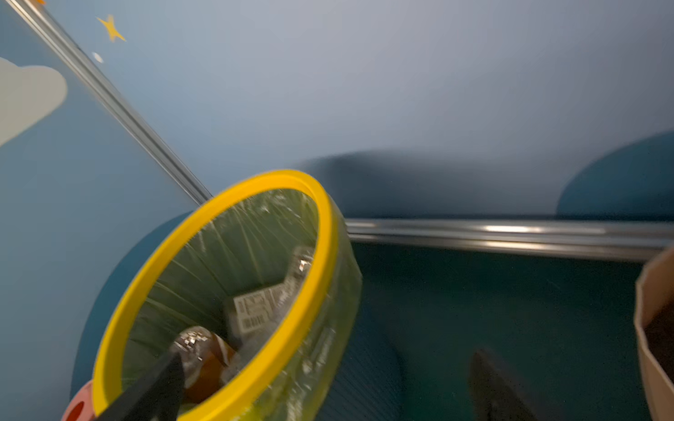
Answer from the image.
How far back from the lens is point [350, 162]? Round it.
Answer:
51 cm
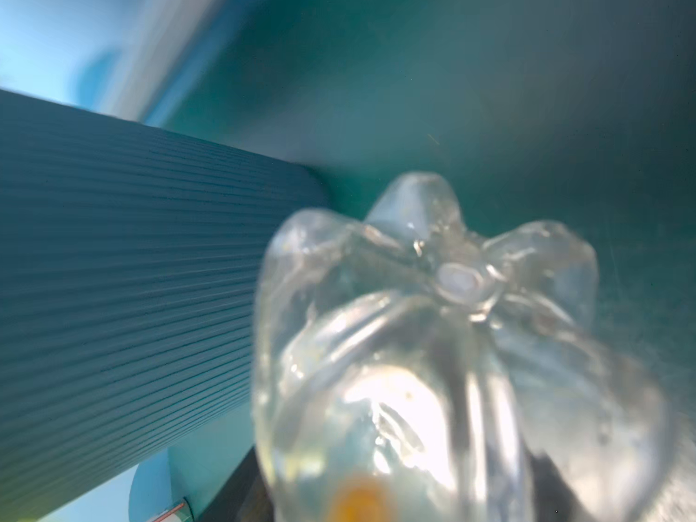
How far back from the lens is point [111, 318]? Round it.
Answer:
15 cm
